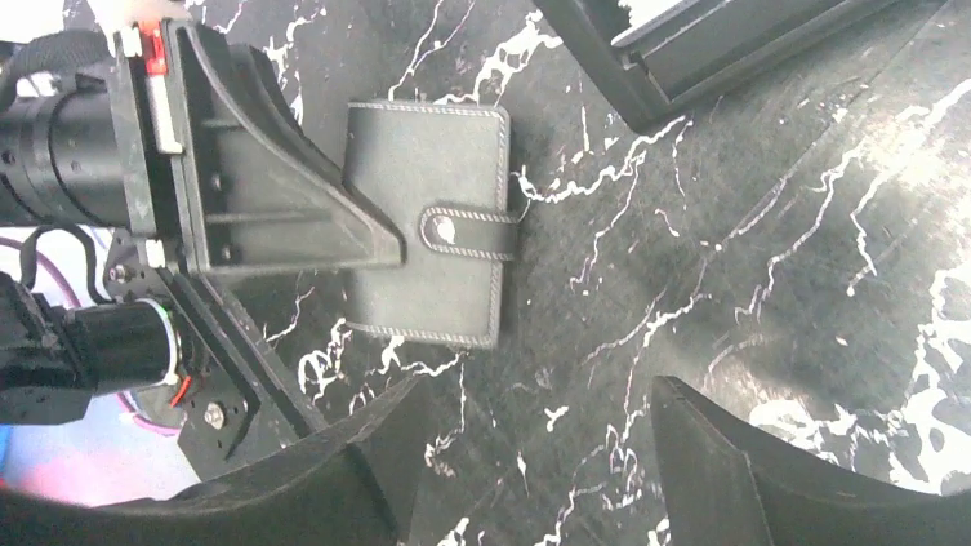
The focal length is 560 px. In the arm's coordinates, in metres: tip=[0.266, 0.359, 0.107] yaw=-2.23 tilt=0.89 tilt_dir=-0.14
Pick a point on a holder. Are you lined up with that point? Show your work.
Holder: pixel (432, 168)
Going straight down, the gripper lands at: (658, 335)
Gap right in the picture ≈ -0.089 m
Gap up in the picture ≈ 0.069 m
Picture right, in the arm's axes = (cos(yaw), sin(yaw)) = (cos(-2.23), sin(-2.23)) = (-0.612, -0.790)
Picture up, in the arm's axes = (-sin(yaw), cos(yaw)) = (0.790, -0.612)
Move = gap right × picture right + gap up × picture up = -0.089 × (-0.612, -0.790) + 0.069 × (0.790, -0.612) = (0.109, 0.028) m
Goal = tip + move = (0.266, 0.359) + (0.109, 0.028) = (0.375, 0.387) m
Distance to move = √(0.109² + 0.028²) = 0.113 m
Lined up (within 0.02 m)? 0.113 ≥ 0.02, so no
